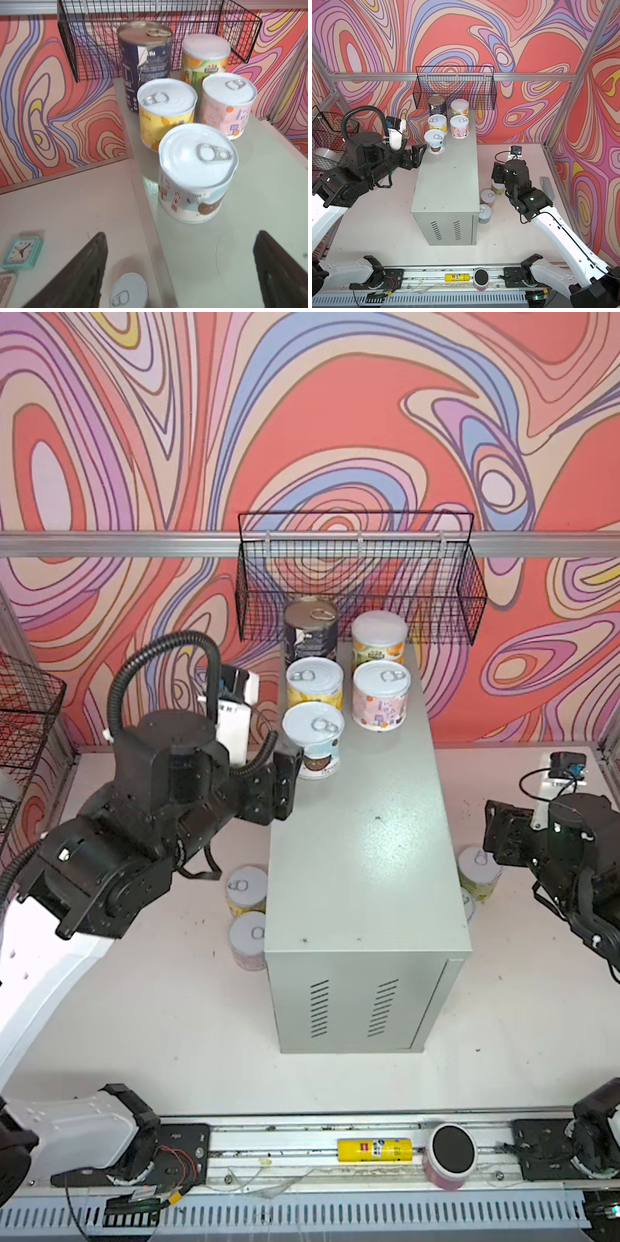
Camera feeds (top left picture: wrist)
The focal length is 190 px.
The estimated width of the white can @ [196, 172] is 6.5 centimeters.
The breadth of the teal clock @ [22, 252] is about 7.2 centimeters.
End to end, the white can @ [196, 172] spans about 9.7 centimeters.
The camera's distance to the teal clock @ [22, 252] comes out to 44.5 centimeters.
